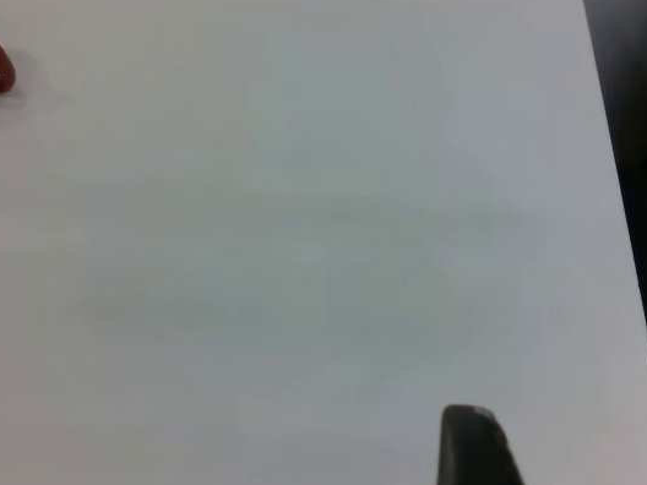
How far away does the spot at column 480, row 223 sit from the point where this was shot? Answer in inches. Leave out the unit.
21.4
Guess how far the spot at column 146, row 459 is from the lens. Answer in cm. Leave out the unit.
44.7
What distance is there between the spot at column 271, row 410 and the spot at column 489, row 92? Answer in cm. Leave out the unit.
31.1
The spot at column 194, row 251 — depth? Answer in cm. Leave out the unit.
51.8
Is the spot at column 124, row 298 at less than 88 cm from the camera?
Yes.
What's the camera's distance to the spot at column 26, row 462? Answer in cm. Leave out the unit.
44.2
